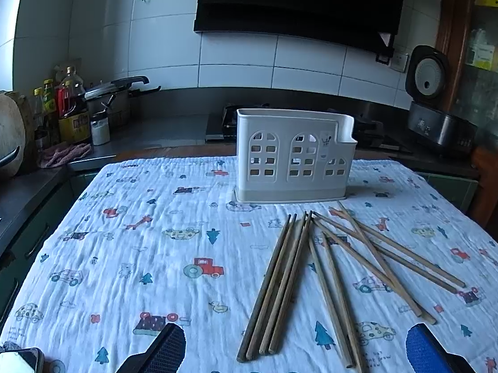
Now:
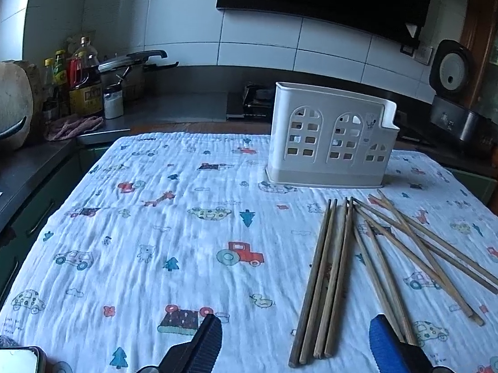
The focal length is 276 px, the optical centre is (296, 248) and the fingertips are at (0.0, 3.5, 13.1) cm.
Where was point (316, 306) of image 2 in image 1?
[265, 310]
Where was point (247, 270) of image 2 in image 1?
[209, 281]
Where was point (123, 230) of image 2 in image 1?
[107, 251]
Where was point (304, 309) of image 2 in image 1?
[254, 313]
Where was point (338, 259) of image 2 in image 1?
[289, 268]
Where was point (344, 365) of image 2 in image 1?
[287, 361]
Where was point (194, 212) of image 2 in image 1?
[167, 233]
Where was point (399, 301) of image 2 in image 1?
[345, 304]
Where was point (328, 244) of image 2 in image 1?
[282, 255]
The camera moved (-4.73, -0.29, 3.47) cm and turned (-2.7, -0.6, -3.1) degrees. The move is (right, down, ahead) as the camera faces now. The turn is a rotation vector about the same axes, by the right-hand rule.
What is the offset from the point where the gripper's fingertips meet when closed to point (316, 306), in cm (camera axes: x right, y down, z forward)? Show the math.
Match in image 1: (265, 310)
Lens distortion: small
With the camera's turn undone = (265, 310) rotated by (2.7, 0.6, 3.1) degrees = (265, 295)
Parallax in x = 265 − 316 = -51 px
Pixels from centre = 265 − 296 = -31 px
Depth = (focal length × move right − pixels from centre × move ahead) / parallax = (276 × (-4.73) − (-31) × 3.47) / (-51) = (-1305.48 − (-107.57)) / (-51) = -1197.91 / (-51) = 23.5 cm
Right of the camera = (x − centre x) × depth / focal length = (316 − 296) × 23.5 / 276 = 1.7 cm
Down from the camera = (y − centre y) × depth / focal length = (306 − 248) × 23.5 / 276 = 4.9 cm
Offset = (right, down, depth) − fingertips = (1.7, 4.9, 23.5) − (0.0, 3.5, 13.1) = (1.7, 1.4, 10.4) cm
Between the fingers? no
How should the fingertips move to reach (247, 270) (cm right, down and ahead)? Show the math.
Match in image 1: (209, 281)
Lens distortion: too large to triangulate
Depth by eye ≈ 25.3 cm
Right of the camera = (x − centre x) × depth / focal length = (247 − 296) × 25.3 / 276 = -4.5 cm
Down from the camera = (y − centre y) × depth / focal length = (270 − 248) × 25.3 / 276 = 2.0 cm
Offset = (right, down, depth) − fingertips = (-4.5, 2.0, 25.3) − (0.0, 3.5, 13.1) = (-4.5, -1.5, 12.2) cm
Between the fingers? no
